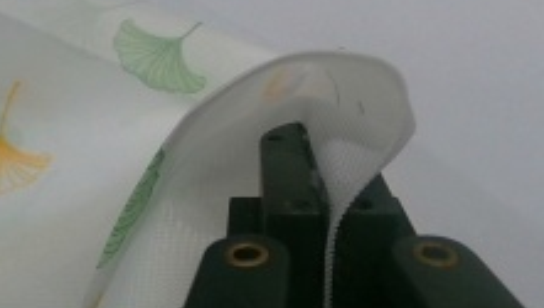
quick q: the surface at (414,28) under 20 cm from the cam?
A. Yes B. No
B
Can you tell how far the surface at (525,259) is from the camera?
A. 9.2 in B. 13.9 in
A
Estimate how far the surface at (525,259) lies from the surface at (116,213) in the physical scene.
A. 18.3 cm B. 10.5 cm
A
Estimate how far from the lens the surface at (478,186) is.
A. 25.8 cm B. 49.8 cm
A
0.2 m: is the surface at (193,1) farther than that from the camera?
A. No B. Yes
B
